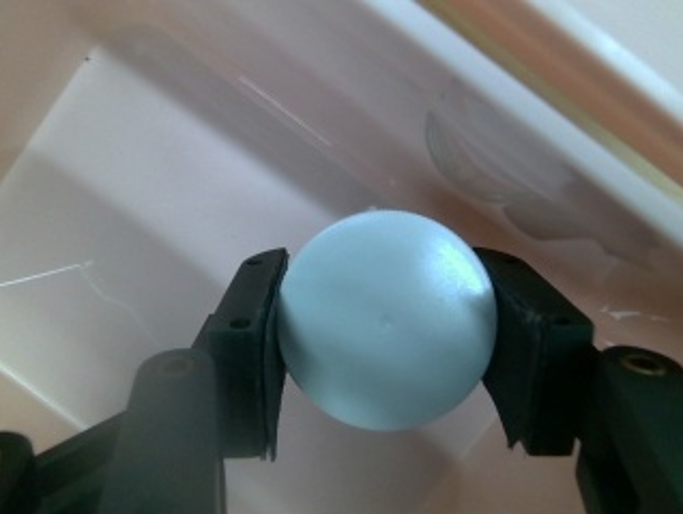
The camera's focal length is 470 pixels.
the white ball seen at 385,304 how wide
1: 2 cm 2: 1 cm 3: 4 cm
3
